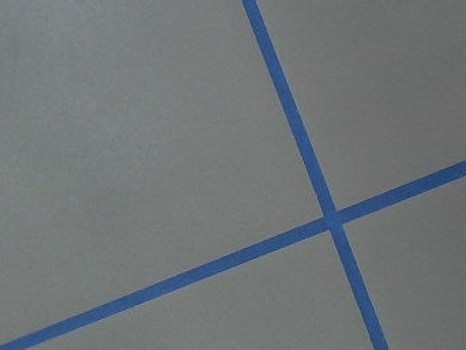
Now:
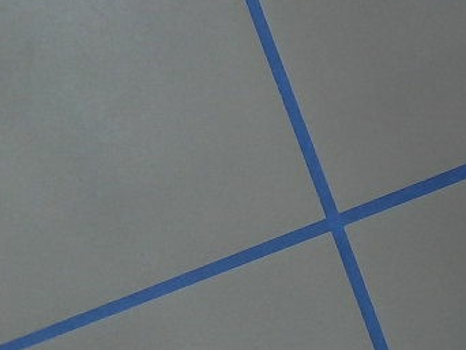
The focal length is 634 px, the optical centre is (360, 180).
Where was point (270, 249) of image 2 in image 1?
[267, 249]
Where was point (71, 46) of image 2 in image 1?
[58, 41]
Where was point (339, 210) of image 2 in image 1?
[338, 208]
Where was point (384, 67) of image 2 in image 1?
[383, 59]
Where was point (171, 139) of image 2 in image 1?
[162, 136]
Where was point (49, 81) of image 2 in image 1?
[36, 76]
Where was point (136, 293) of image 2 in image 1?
[129, 295]
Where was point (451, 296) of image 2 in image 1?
[454, 295]
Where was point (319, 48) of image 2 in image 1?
[315, 40]
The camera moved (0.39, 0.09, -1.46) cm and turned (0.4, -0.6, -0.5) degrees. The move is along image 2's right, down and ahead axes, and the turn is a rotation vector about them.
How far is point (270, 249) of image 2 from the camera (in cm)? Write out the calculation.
Same point in image 1: (267, 249)
Lens distortion: small
Without the rotation = (267, 249) rotated by (-0.4, 0.6, 0.5) degrees = (273, 253)
Disparity in y = 253 - 249 = 4 px, too small to triangulate
Depth by eye: about 47.3 cm
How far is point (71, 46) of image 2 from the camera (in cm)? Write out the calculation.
Same point in image 1: (58, 41)
Lens distortion: small
Without the rotation = (58, 41) rotated by (-0.4, 0.6, 0.5) degrees = (68, 44)
Disparity in x = 68 - 71 = -3 px, too small to triangulate
Depth by eye: about 51.2 cm
